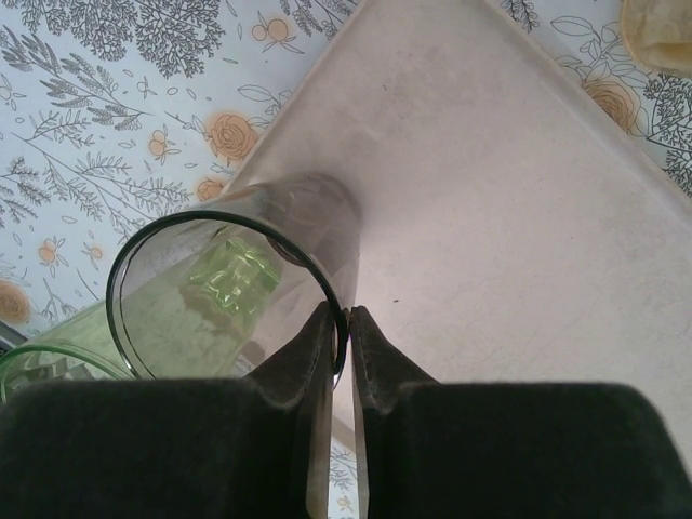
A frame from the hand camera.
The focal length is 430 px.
Query: Tell me how far into the scene the point at (200, 282) sits, measured from the camera. In cm, please. Just the number.
Result: 18.9
Query: the depth at the point at (187, 51) (cm)? Just the number.
Result: 24.7
Query: Find the distance between the point at (643, 30) and the camera. In cm, please. Just the number.
Result: 20.8
Query: Would you say the point at (522, 129) or the point at (383, 285) is farther from the camera?
Result: point at (383, 285)
Query: the depth at the point at (440, 211) (cm)? Just the number.
Result: 25.5
Query: Determine whether the point at (584, 226) is positioned at a distance of less than 50 centimeters from the camera.
Result: Yes.
